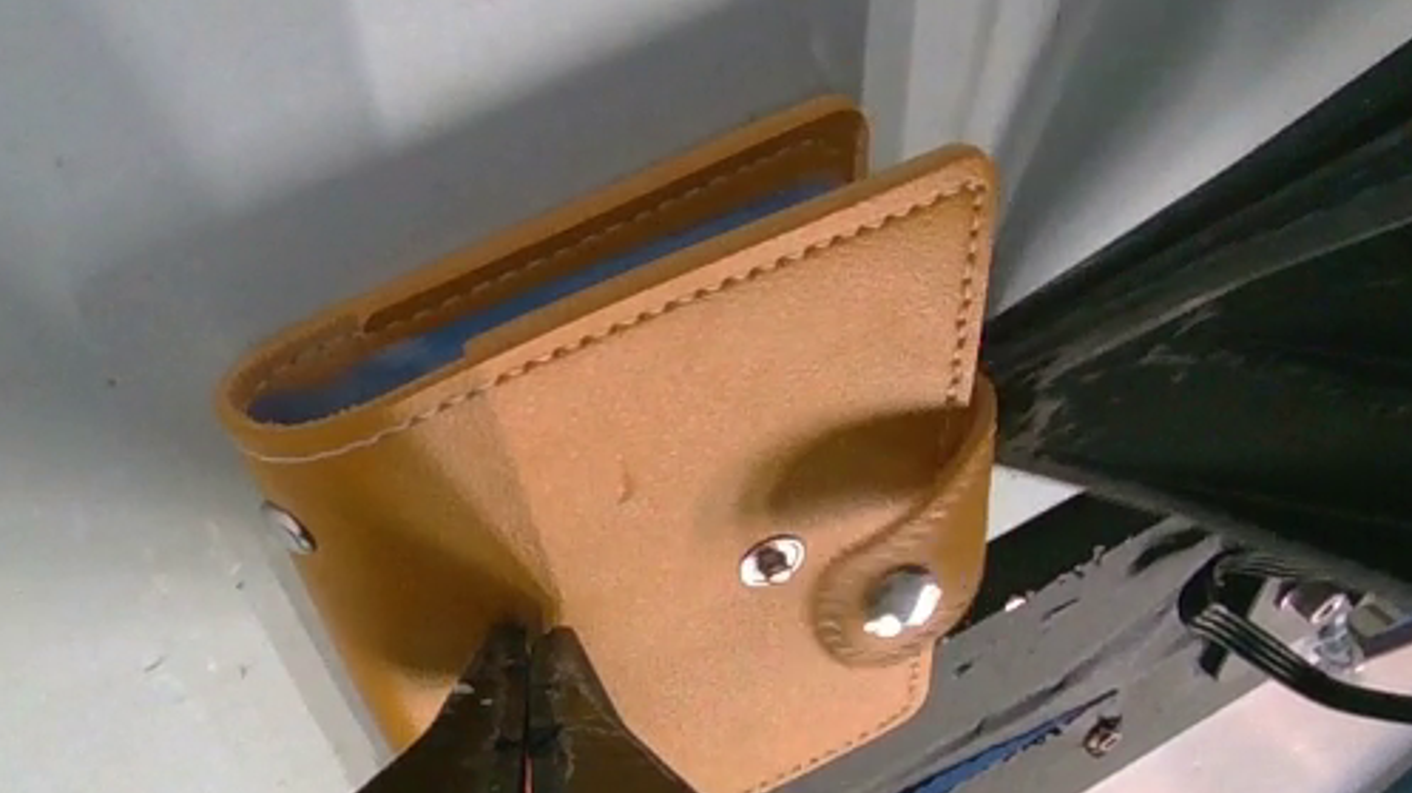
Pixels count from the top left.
How much jaw opening does the wallet near (629, 433) require, in centimetres? 7.9
Which is farther from the spot the photo was taken from, the wallet near (629, 433) or the small shiny stud near (907, 595)? small shiny stud
Depth estimate for the tiny metal snap near (771, 555), please. In centimetres, please. 14.8
